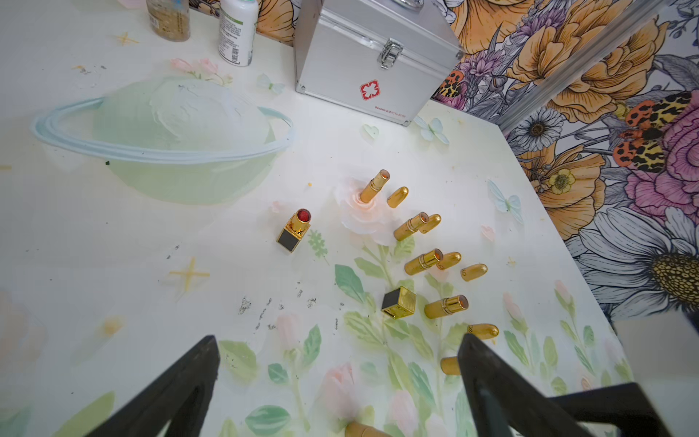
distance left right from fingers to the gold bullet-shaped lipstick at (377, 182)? 5.1 cm to the right.
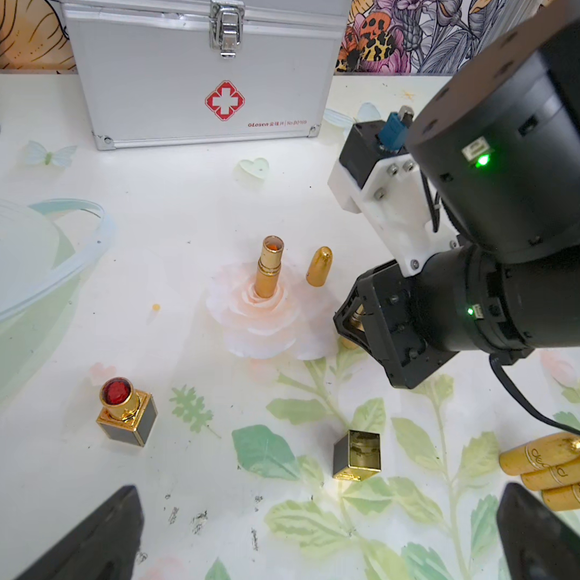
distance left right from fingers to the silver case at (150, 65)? 15.6 cm to the left.
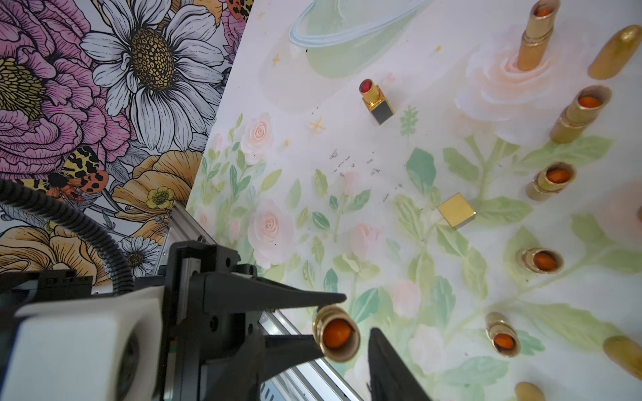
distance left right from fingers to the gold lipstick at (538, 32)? 18.0 cm to the right.
